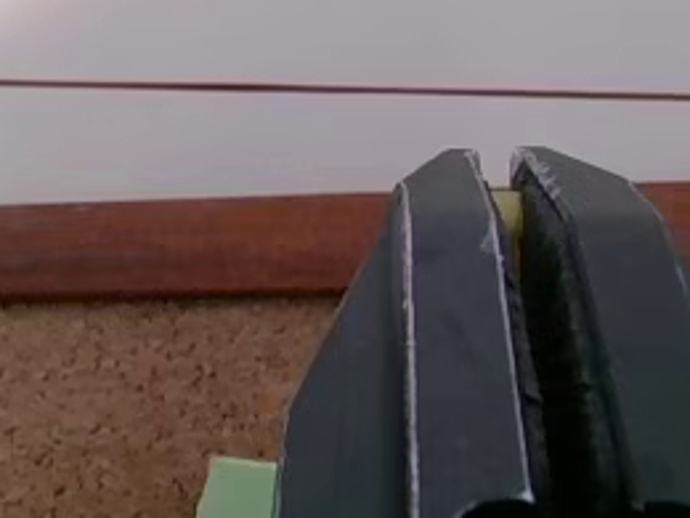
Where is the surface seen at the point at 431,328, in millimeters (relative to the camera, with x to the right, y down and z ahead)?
(6, 4, 70)

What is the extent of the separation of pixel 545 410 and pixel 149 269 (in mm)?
94

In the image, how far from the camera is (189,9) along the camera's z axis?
0.214m

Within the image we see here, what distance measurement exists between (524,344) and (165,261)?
0.304 ft

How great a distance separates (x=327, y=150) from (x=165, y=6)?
57 mm

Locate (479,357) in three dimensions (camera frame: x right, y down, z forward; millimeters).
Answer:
(9, 6, 68)

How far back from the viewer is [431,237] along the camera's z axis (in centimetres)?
7.9

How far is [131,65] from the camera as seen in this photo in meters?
0.204

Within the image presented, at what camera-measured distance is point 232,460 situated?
0.136 meters

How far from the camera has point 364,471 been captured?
0.207ft

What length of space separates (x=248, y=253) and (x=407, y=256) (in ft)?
0.263

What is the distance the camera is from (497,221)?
0.271 feet

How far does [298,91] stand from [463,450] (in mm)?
140

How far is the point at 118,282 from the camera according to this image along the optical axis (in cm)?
15.3

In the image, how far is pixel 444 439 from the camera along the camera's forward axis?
0.063m

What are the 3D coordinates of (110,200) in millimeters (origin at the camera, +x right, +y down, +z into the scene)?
(-37, -9, 163)

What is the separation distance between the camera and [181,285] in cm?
15.2
